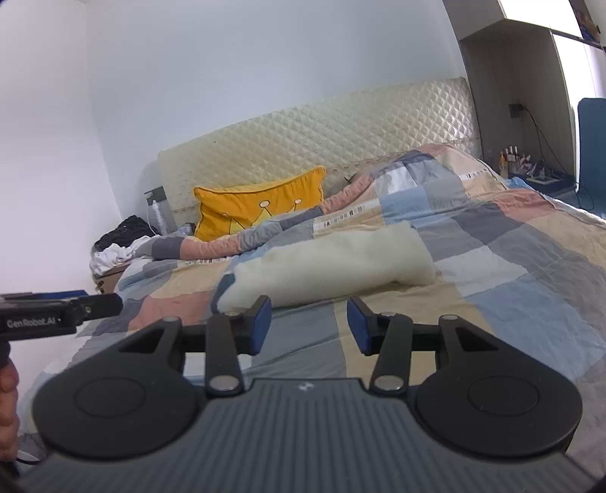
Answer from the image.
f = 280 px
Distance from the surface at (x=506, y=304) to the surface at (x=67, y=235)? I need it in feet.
As the crow flies, the surface at (x=67, y=235) to the surface at (x=506, y=304) is 6.1 ft.
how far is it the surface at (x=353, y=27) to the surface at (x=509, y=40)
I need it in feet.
Between the surface at (x=353, y=27) and the surface at (x=509, y=40), the distance is 3.1 ft.
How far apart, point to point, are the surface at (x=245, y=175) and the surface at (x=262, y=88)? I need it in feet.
The surface at (x=262, y=88) lies at a distance from the surface at (x=245, y=175) of about 1.7 ft.
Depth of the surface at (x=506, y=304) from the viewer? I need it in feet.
The surface at (x=506, y=304) lies at roughly 1.3 ft from the camera.
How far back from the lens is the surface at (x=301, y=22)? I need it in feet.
The surface at (x=301, y=22) lies at roughly 4.2 ft from the camera.
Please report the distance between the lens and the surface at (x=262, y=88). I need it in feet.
The depth of the surface at (x=262, y=88) is 4.6 ft.
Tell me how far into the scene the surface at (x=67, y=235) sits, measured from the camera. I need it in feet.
The range from the camera to the surface at (x=67, y=235) is 3.7 ft.
